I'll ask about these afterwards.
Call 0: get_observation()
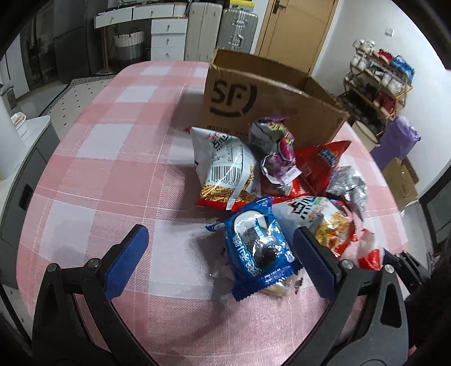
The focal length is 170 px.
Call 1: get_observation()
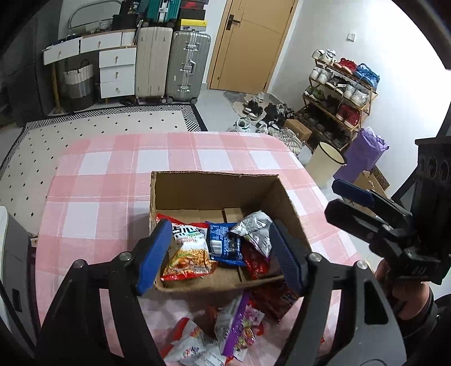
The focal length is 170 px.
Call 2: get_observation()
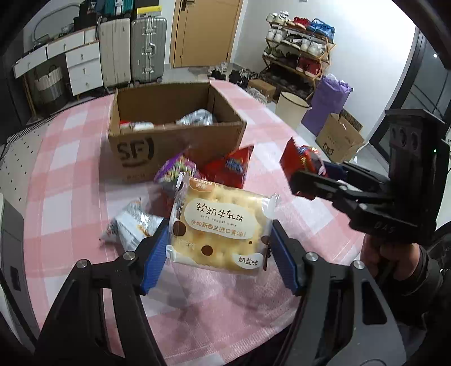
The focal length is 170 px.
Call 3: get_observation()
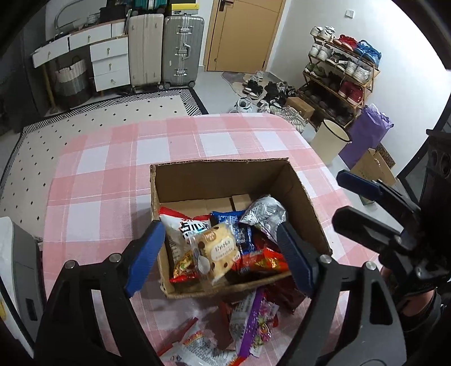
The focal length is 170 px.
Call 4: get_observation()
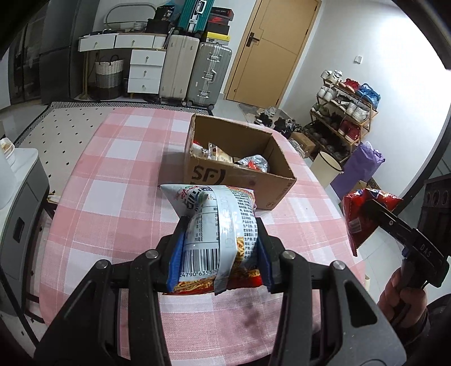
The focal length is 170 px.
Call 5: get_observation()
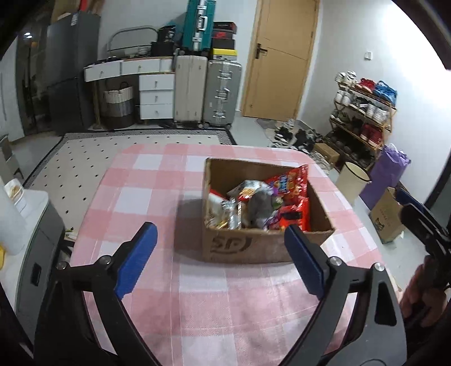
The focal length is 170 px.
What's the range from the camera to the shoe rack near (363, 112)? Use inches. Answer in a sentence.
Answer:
The distance from the camera to the shoe rack near (363, 112) is 58.6 inches.
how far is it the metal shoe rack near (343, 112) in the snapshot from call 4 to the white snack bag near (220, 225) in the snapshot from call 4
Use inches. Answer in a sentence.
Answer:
The distance of the metal shoe rack near (343, 112) in the snapshot from call 4 from the white snack bag near (220, 225) in the snapshot from call 4 is about 98.8 inches.
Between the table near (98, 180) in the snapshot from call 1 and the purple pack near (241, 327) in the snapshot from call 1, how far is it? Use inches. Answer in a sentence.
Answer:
The segment joining the purple pack near (241, 327) in the snapshot from call 1 and the table near (98, 180) in the snapshot from call 1 has a length of 16.9 inches.
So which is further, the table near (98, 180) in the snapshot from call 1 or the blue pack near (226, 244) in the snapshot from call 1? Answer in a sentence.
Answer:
When the table near (98, 180) in the snapshot from call 1 and the blue pack near (226, 244) in the snapshot from call 1 are compared by camera distance, the farther is the table.
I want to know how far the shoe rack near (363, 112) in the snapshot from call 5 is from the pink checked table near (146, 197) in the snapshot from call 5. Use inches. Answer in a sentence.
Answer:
The direct distance between the shoe rack near (363, 112) in the snapshot from call 5 and the pink checked table near (146, 197) in the snapshot from call 5 works out to 93.3 inches.
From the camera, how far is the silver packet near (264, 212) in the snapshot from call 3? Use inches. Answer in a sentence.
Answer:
As far as I can tell, the silver packet near (264, 212) in the snapshot from call 3 is 11.7 inches from the camera.
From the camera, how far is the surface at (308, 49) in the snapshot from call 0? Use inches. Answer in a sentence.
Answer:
The depth of the surface at (308, 49) in the snapshot from call 0 is 95.5 inches.
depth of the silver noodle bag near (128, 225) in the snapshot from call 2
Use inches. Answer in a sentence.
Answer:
The camera's distance to the silver noodle bag near (128, 225) in the snapshot from call 2 comes out to 8.0 inches.
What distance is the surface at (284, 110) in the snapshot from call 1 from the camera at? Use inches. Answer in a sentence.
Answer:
Seen from the camera, the surface at (284, 110) in the snapshot from call 1 lies at a depth of 102.6 inches.
